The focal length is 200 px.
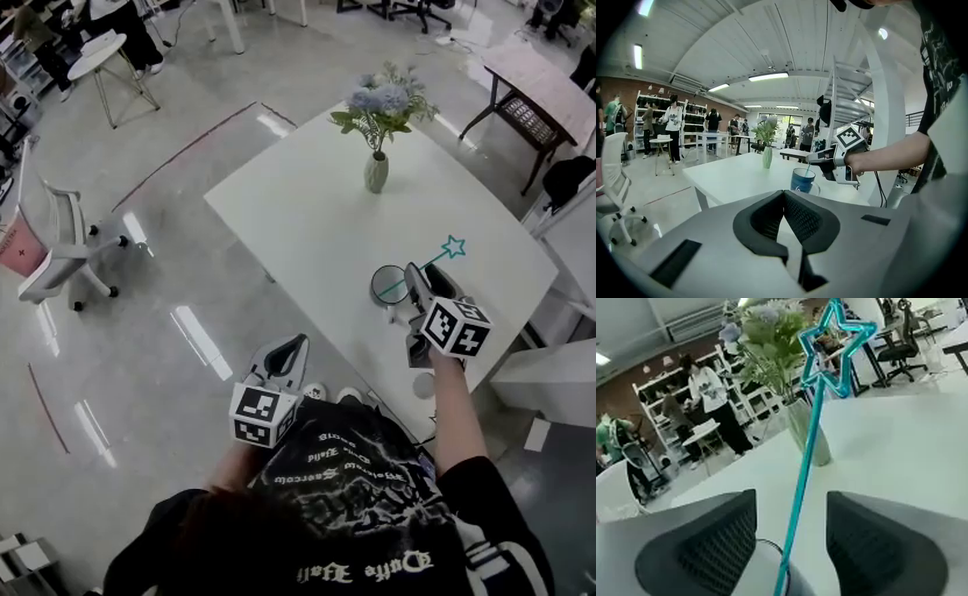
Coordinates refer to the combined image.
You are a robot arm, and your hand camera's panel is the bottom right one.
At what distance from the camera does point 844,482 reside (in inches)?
13.07

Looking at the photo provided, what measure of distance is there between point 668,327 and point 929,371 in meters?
5.15

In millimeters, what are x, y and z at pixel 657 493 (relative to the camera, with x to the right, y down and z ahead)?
(-2297, 963, 3622)

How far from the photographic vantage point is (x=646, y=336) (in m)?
3.62

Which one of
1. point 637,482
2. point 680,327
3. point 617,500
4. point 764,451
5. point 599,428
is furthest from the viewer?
point 680,327

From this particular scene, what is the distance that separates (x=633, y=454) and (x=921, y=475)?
13.239 ft

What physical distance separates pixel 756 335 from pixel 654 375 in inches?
199.04

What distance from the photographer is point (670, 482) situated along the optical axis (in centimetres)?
388.5

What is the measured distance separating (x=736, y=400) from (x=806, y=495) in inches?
188.06

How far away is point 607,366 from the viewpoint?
378.9 cm

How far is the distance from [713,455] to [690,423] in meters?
0.82

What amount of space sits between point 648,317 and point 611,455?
2.73 m

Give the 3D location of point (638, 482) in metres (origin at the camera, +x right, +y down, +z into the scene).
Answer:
(-2.549, 0.761, 3.379)

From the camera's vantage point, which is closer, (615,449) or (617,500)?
(617,500)

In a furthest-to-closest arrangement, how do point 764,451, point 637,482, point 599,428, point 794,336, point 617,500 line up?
1. point 637,482
2. point 599,428
3. point 617,500
4. point 764,451
5. point 794,336

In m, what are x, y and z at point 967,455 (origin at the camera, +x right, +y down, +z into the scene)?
(0.245, 0.027, 0.223)

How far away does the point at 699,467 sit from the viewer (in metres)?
3.93

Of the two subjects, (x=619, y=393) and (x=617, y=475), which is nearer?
(x=617, y=475)

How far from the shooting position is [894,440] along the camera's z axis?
1.144ft

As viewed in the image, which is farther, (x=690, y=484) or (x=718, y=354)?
(x=718, y=354)

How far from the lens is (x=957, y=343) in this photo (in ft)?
2.87

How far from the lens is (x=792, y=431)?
36.2 centimetres

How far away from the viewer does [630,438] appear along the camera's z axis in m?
3.27
